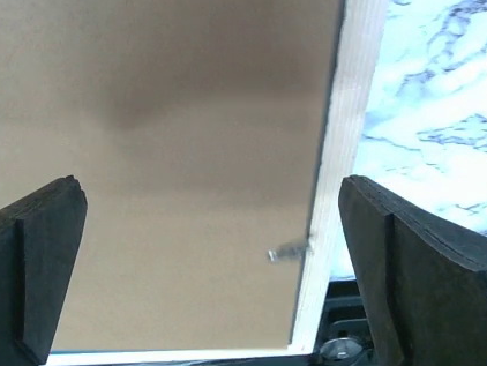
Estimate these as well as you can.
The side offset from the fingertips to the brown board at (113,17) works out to 35 millimetres left.
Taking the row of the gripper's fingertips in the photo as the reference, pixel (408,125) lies above it.
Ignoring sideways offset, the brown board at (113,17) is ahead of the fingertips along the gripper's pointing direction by 54 millimetres.
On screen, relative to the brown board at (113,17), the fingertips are lower.
